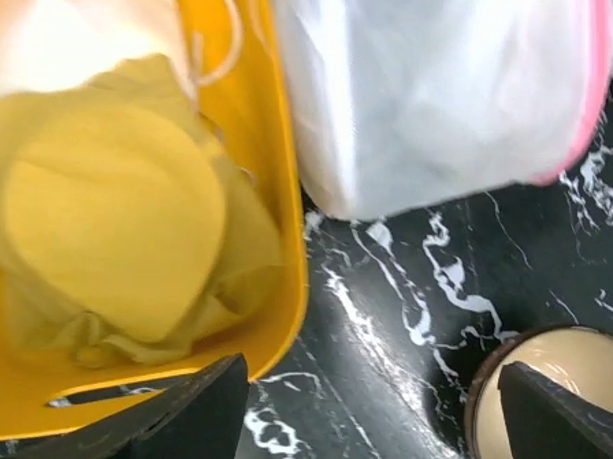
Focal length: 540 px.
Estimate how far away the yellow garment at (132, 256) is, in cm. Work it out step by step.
True size ≈ 16.0 cm
Edges: (59, 91), (177, 357)
Size in pixels = √((177 − 59)² + (357 − 91)²) = 291 px
Depth = focal length × true size / size in pixels = 540 × 16.0 / 291 = 29.7 cm
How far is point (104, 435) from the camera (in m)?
0.09
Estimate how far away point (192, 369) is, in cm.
30.3
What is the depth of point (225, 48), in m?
0.36
